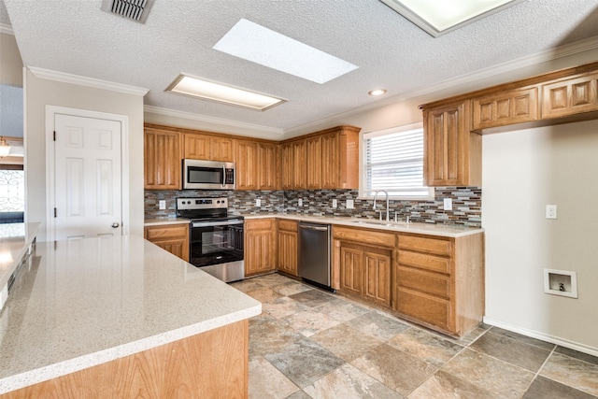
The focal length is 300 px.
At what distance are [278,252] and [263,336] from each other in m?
2.06

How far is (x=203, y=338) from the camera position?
2.92 ft

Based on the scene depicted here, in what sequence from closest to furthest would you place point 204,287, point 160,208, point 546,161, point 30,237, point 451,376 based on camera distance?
point 204,287, point 30,237, point 451,376, point 546,161, point 160,208

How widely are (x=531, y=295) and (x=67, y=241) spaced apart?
373cm

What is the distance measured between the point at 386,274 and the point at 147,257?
233 centimetres

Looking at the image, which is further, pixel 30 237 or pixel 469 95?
pixel 469 95

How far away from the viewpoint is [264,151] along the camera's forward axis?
501cm

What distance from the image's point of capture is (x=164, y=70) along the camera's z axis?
2801 millimetres

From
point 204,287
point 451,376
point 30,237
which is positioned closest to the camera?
point 204,287

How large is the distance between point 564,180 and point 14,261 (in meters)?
3.47

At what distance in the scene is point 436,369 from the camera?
2.10 m

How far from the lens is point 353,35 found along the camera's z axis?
2182mm

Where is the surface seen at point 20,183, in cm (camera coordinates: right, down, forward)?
(-661, -38, 707)

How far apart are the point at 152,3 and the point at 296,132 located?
3.53m

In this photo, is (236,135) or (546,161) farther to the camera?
(236,135)

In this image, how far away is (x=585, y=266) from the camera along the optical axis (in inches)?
91.7

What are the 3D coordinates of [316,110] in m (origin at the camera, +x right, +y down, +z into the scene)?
(0.24, -1.25, 4.21)

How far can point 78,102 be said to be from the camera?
9.80 feet

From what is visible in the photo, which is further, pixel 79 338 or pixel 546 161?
pixel 546 161

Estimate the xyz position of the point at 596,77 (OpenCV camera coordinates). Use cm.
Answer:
(204, -84, 205)

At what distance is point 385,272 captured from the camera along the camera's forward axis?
313cm

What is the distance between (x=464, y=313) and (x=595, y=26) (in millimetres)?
2376

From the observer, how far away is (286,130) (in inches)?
215
